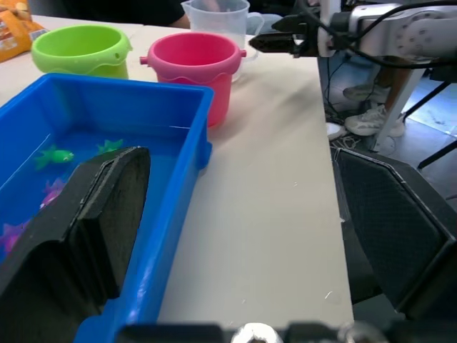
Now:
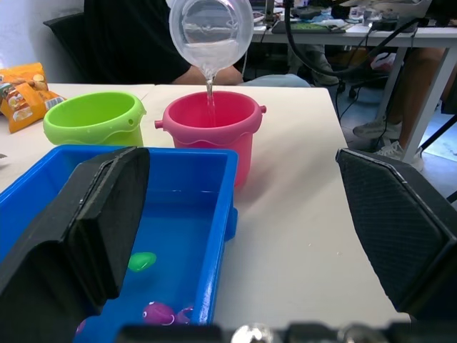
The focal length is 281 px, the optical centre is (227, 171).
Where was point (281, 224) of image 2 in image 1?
[250, 159]
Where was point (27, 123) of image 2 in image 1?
[12, 55]
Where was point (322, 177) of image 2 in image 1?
[293, 122]
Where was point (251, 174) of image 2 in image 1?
[229, 115]
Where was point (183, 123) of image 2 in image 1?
[166, 60]
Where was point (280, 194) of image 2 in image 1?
[252, 134]
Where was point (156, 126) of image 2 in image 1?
[141, 62]
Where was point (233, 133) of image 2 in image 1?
[211, 72]
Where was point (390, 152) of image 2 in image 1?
[375, 115]
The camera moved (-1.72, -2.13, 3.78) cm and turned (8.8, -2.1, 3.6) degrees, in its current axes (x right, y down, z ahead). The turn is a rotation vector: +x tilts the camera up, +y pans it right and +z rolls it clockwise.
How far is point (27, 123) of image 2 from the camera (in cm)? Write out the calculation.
In image 1: (12, 55)
Lens distortion: small
With the camera's turn undone = (12, 55) rotated by (-8.8, 2.1, -3.6) degrees = (32, 117)
Parallax in y = 117 - 123 = -6 px, too small to triangulate
Estimated depth ≈ 51.4 cm
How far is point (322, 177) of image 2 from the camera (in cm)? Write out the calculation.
In image 1: (293, 122)
Lens distortion: small
With the camera's turn undone = (293, 122) rotated by (-8.8, 2.1, -3.6) degrees = (301, 161)
Parallax in x = 301 - 322 = -21 px
Pixels from centre = 301 - 227 = 74 px
Depth = (focal length * move right - pixels from centre * move ahead) / parallax = (281 * (-1.72) - 74 * 3.78) / (-21) = (-483.32 - 279.72) / (-21) = -763.04 / (-21) = 36.3 cm
